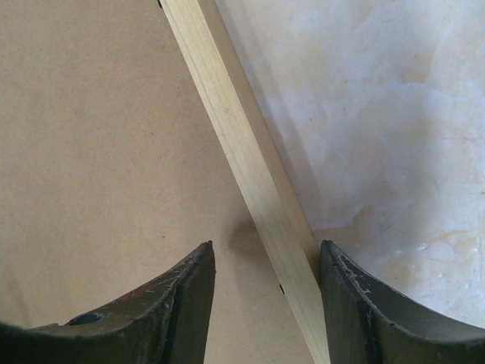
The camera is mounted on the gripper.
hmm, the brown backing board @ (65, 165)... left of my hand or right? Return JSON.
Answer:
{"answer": "left"}
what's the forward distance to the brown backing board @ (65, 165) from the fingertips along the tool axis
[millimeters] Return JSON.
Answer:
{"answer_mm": 64}
